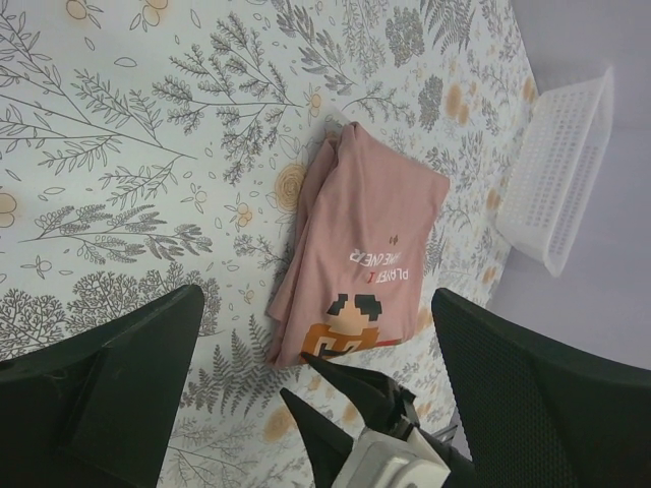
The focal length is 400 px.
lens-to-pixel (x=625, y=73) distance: 65.8 cm
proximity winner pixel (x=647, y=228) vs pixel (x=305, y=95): Pixel (x=305, y=95)
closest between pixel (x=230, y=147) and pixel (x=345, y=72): Pixel (x=230, y=147)
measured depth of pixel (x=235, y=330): 31.9 cm
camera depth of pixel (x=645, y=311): 76.5 cm
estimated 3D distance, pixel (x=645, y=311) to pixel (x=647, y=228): 16.5 cm
